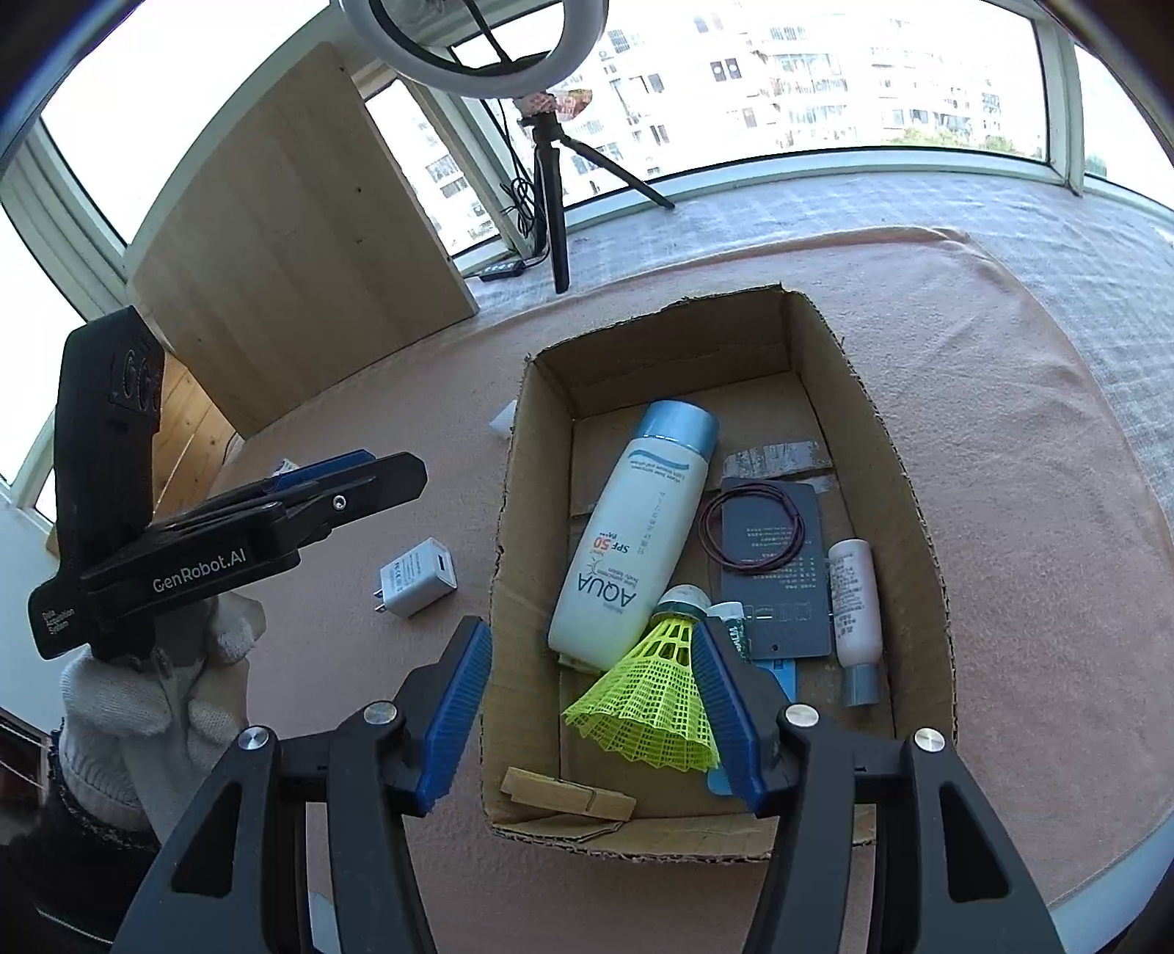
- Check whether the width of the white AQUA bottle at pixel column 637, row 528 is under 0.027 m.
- no
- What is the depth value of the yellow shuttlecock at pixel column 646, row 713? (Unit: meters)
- 0.15 m
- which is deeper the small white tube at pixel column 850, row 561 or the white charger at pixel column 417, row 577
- the white charger
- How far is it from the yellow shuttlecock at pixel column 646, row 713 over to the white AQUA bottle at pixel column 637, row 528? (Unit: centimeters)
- 9 cm
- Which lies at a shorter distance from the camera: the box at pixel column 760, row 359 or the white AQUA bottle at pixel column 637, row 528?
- the white AQUA bottle
